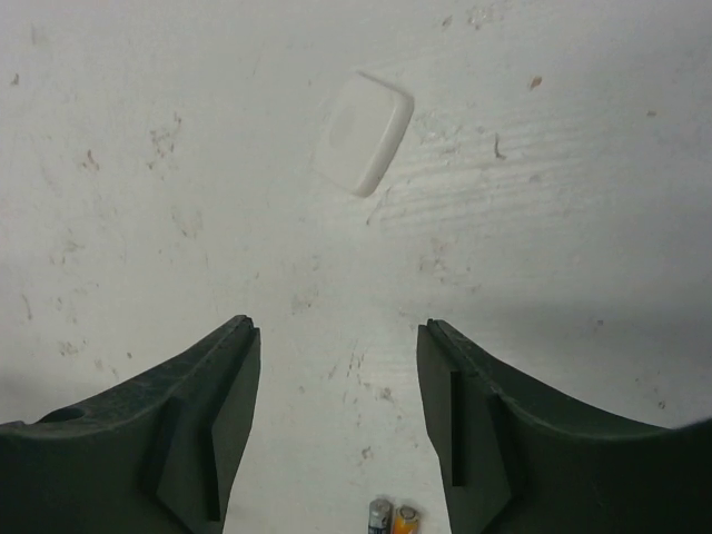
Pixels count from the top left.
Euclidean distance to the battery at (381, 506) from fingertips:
13.6cm
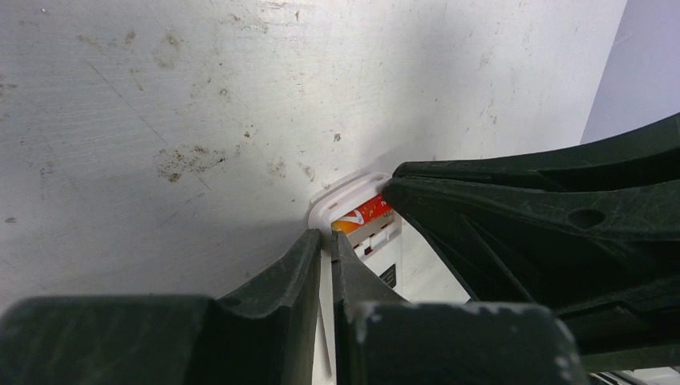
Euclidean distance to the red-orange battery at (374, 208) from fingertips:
3.7cm
